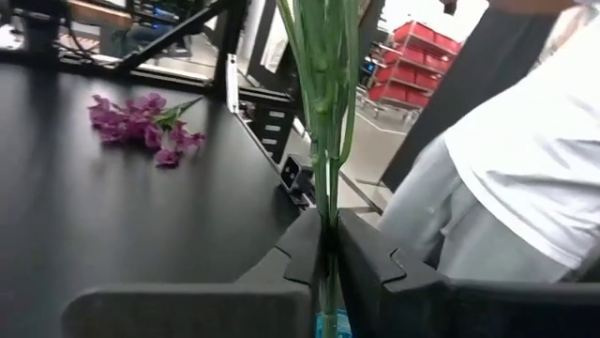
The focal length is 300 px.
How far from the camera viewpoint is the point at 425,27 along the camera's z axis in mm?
3929

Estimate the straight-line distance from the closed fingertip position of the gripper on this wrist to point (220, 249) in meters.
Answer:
0.25

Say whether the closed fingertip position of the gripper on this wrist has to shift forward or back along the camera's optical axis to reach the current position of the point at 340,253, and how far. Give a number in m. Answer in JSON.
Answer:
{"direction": "back", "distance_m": 0.023}

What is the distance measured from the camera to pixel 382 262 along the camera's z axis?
6.6 cm

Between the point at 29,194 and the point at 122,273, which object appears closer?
the point at 122,273

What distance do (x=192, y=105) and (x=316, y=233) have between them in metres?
0.66

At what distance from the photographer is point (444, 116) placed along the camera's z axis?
83.03 inches

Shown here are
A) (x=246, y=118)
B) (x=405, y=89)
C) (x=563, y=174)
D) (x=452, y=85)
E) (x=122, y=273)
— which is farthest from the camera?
(x=405, y=89)

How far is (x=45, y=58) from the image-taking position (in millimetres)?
596

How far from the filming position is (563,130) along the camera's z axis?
19.26 inches

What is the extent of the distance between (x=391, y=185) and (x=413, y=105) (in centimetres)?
239.7

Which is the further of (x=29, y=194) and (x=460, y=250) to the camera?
(x=460, y=250)

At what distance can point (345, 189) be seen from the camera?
2.42 meters

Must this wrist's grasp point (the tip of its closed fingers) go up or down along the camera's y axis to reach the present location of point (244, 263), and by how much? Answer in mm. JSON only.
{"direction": "down", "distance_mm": 77}

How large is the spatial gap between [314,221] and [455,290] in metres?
0.06

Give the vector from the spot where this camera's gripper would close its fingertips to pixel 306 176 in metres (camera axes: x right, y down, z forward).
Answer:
(-0.004, -0.013, 0.333)

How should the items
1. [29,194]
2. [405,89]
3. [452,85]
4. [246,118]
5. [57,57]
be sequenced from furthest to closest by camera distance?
[405,89] > [452,85] > [246,118] > [57,57] > [29,194]

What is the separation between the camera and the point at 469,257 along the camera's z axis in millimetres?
634

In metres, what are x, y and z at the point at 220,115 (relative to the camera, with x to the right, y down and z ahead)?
(-0.180, -0.125, 0.673)

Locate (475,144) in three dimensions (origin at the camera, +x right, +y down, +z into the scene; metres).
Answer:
(0.351, -0.055, 0.610)

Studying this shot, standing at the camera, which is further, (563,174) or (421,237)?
(421,237)

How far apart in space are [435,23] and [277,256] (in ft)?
15.20

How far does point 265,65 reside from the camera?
3.46 meters

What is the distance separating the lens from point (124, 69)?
66.9cm

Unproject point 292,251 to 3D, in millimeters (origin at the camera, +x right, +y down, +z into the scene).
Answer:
(-2, 19, 72)

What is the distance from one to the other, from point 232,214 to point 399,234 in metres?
0.47

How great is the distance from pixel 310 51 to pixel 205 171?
1.295 feet
